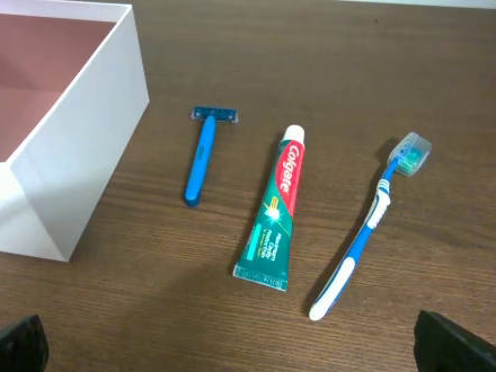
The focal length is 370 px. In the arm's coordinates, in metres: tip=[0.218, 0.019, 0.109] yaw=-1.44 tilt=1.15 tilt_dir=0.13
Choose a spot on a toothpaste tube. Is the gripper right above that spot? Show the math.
Toothpaste tube: pixel (275, 209)
Going straight down, the gripper lands: below the image
Offset right in the image ~ 0.036 m
Offset up in the image ~ 0.127 m
Image right, in the arm's axes = (cos(yaw), sin(yaw)) = (cos(-1.44), sin(-1.44)) = (0.130, -0.991)
Image up, in the arm's axes = (-sin(yaw), cos(yaw)) = (0.991, 0.130)
Move = offset right * image right + offset up * image up = 0.036 * (0.130, -0.991) + 0.127 * (0.991, 0.130) = (0.131, -0.019) m
Target = tip + move = (0.218, 0.019) + (0.131, -0.019) = (0.349, 0.000) m
Distance to move = sqrt(0.131**2 + (-0.019)**2) = 0.132 m
Lined up (within 0.02 m)? 0.132 >= 0.02, so no
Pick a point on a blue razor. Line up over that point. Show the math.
Blue razor: pixel (200, 152)
Going straight down, the gripper lands: below the image
Offset right in the image ~ -0.019 m
Offset up in the image ~ 0.190 m
Image right, in the arm's axes = (cos(yaw), sin(yaw)) = (cos(-1.44), sin(-1.44)) = (0.130, -0.991)
Image up, in the arm's axes = (-sin(yaw), cos(yaw)) = (0.991, 0.130)
Move = offset right * image right + offset up * image up = -0.019 * (0.130, -0.991) + 0.190 * (0.991, 0.130) = (0.186, 0.044) m
Target = tip + move = (0.218, 0.019) + (0.186, 0.044) = (0.404, 0.063) m
Distance to move = sqrt(0.186**2 + 0.044**2) = 0.191 m
Lined up to begin with (within 0.02 m)? 0.191 >= 0.02, so no
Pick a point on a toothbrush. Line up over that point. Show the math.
Toothbrush: pixel (366, 230)
Going straight down, the gripper lands: below the image
Offset right in the image ~ 0.099 m
Offset up in the image ~ 0.115 m
Image right, in the arm's axes = (cos(yaw), sin(yaw)) = (cos(-1.44), sin(-1.44)) = (0.130, -0.991)
Image up, in the arm's axes = (-sin(yaw), cos(yaw)) = (0.991, 0.130)
Move = offset right * image right + offset up * image up = 0.099 * (0.130, -0.991) + 0.115 * (0.991, 0.130) = (0.127, -0.083) m
Target = tip + move = (0.218, 0.019) + (0.127, -0.083) = (0.345, -0.064) m
Distance to move = sqrt(0.127**2 + (-0.083)**2) = 0.152 m
Lined up to begin with (within 0.02 m)? 0.152 >= 0.02, so no
